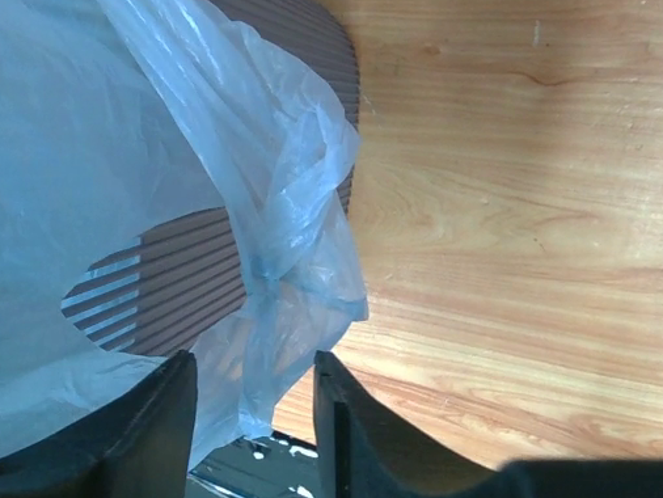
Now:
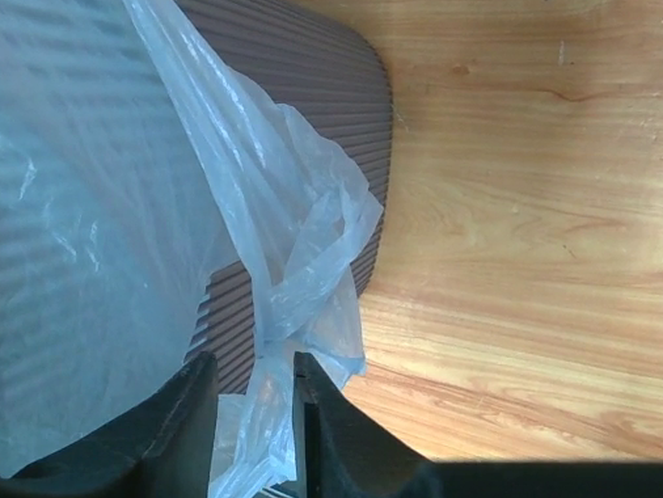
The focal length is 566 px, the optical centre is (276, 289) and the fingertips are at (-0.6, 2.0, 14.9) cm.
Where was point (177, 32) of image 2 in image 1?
out of view
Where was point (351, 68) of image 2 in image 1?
[317, 41]
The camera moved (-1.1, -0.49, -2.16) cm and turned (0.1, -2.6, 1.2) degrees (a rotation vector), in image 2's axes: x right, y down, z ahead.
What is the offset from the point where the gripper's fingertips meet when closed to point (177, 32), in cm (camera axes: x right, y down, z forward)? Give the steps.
Same point in image 1: out of view, so can't triangulate
Estimated depth ≈ 14.1 cm
Right of the camera = (x - centre x) * depth / focal length = (177 - 276) * 14.1 / 566 = -2.5 cm
Down from the camera = (y - centre y) * depth / focal length = (32 - 289) * 14.1 / 566 = -6.4 cm
From the fingertips = (right, down, depth) - fingertips = (-2.5, -6.4, 14.1) - (-0.6, 2.0, 14.9) = (-1.9, -8.4, -0.8) cm
Would the fingertips close on that exact spot? no
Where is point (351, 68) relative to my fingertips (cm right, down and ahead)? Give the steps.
Same point in image 1: (317, 41)
Lens distortion: small
Corrected for the turn = (317, 41) rotated by (-0.1, 2.6, -1.2) degrees = (338, 40)
Disparity in y = 40 - 68 = -28 px
Pixels from centre = 40 - 289 = -249 px
Depth = (focal length * move down - pixels from centre * move ahead) / disparity = (566 * (-0.49) - (-249) * (-2.16)) / (-28) = (-277.34 - 537.84) / (-28) = -815.18 / (-28) = 29.1 cm
Right of the camera = (x - centre x) * depth / focal length = (351 - 276) * 29.1 / 566 = 3.9 cm
Down from the camera = (y - centre y) * depth / focal length = (68 - 289) * 29.1 / 566 = -11.4 cm
From the fingertips = (right, down, depth) - fingertips = (3.9, -11.4, 29.1) - (-0.6, 2.0, 14.9) = (4.5, -13.4, 14.2) cm
Would the fingertips close on that exact spot? no
